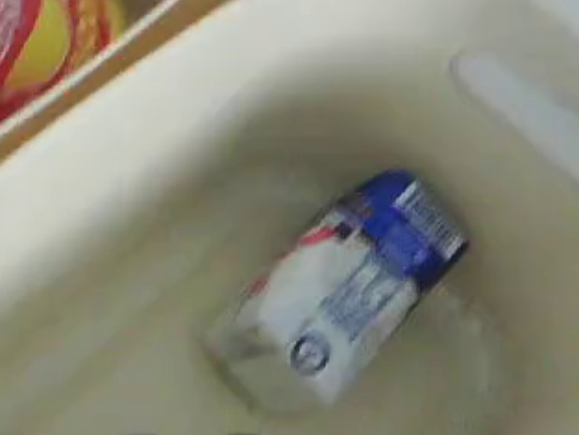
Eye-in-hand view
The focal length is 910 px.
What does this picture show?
A blurry view of a package with a blue end and a white label lying in a smooth cream-colored container, with something red and yellow in the top left corner.

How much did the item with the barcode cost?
The photo doesn't show its price, so I can't tell.

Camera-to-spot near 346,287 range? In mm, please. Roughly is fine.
329 millimeters

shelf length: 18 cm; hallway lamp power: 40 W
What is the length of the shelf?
The shelf is 18 cm long.

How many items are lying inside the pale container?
Just one

